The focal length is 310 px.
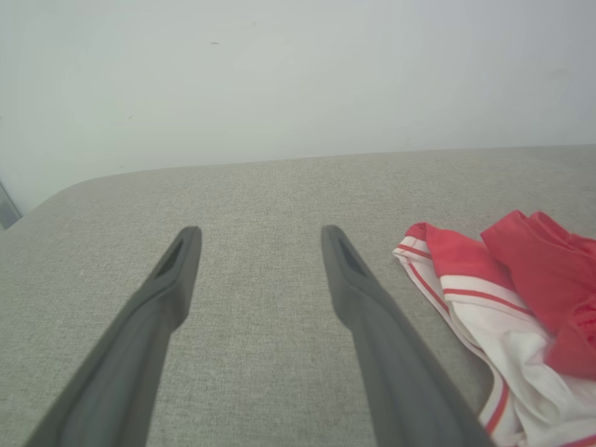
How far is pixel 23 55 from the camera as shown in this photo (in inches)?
20.92

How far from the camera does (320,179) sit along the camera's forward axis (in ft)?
1.308

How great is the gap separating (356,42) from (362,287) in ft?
1.935

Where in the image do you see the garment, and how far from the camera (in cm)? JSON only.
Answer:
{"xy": [547, 316], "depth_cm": 17.9}

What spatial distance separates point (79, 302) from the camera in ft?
0.796

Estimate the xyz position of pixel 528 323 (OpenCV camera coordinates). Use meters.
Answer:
(0.139, 0.060, 0.189)

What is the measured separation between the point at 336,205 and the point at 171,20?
18.86 inches

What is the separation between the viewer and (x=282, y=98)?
1.967 feet

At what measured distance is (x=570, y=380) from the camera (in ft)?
0.513

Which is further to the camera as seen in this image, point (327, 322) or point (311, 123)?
point (311, 123)

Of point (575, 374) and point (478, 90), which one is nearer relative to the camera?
point (575, 374)

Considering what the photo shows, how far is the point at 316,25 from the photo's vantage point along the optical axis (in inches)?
20.86

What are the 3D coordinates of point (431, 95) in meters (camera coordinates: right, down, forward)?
(0.265, -0.254, 0.605)

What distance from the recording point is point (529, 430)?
14.7 centimetres

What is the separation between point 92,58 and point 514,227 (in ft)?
2.360

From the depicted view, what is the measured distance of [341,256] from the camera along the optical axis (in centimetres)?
9.2

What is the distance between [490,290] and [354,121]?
500 mm

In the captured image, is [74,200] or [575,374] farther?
[74,200]
